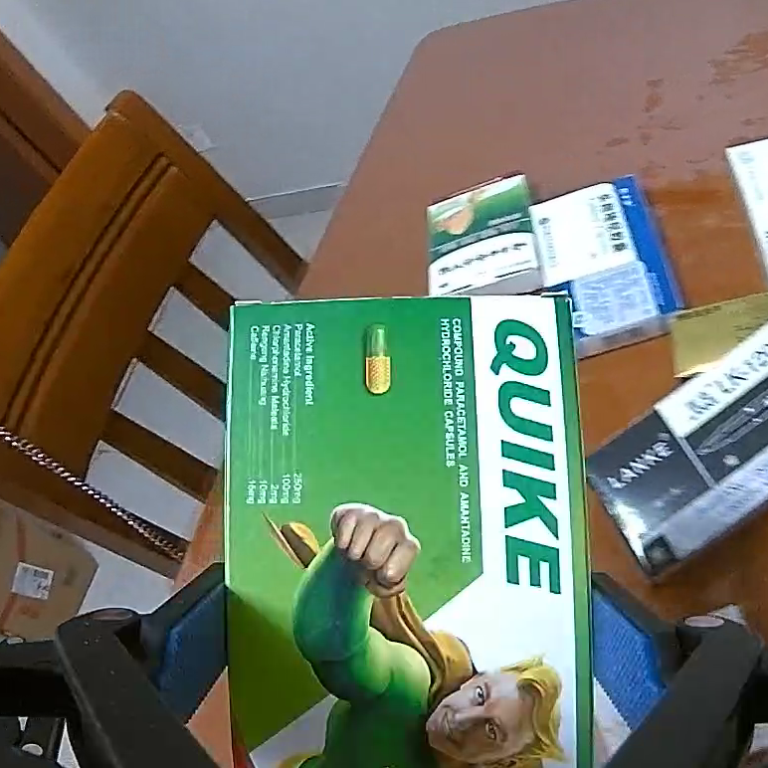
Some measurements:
how wide the blue-and-white box seen at x=599, y=246 is? Answer in a sentence.
The true width of the blue-and-white box seen at x=599, y=246 is 7.2 centimetres.
Work out how far the blue-and-white box seen at x=599, y=246 is from the camera's viewpoint. Answer in a sentence.
From the lens, the blue-and-white box seen at x=599, y=246 is about 41.0 centimetres away.
Please give distance of the green-and-white box seen at x=406, y=480 from the blue-and-white box seen at x=599, y=246. Reply in plain English.
Straight-line distance, the green-and-white box seen at x=406, y=480 to the blue-and-white box seen at x=599, y=246: 32.7 centimetres.
The green-and-white box seen at x=406, y=480 and the cardboard box seen at x=19, y=573: which of them is farther from the lens? Answer in a sentence.
Comparing the green-and-white box seen at x=406, y=480 with the cardboard box seen at x=19, y=573, the object at greater depth is the cardboard box.
